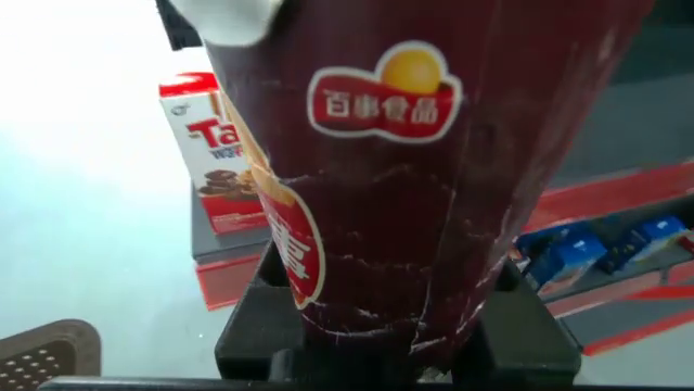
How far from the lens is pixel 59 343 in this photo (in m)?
0.30

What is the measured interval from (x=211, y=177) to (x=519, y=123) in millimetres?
258

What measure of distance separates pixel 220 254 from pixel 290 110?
28.5 centimetres

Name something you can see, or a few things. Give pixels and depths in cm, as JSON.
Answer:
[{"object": "wafer box", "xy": [211, 152], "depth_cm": 25.4}]

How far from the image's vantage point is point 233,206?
29.8cm

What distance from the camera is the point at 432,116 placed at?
4.2 cm

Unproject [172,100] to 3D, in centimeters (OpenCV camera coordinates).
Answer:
(-10.6, -6.3, 22.0)

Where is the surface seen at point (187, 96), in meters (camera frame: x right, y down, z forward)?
(-0.097, -0.065, 0.220)

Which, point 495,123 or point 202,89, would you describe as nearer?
point 495,123

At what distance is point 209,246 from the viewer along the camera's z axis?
307mm

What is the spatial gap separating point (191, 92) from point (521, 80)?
0.723 feet

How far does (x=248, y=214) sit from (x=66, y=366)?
0.20 metres

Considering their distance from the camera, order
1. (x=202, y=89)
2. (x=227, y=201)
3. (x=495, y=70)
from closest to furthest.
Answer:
(x=495, y=70), (x=202, y=89), (x=227, y=201)

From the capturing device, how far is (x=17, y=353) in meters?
0.29

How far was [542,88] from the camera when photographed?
0.131 feet

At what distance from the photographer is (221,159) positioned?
0.854 ft

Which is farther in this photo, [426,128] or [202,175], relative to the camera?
[202,175]

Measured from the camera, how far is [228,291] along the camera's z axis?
0.32m
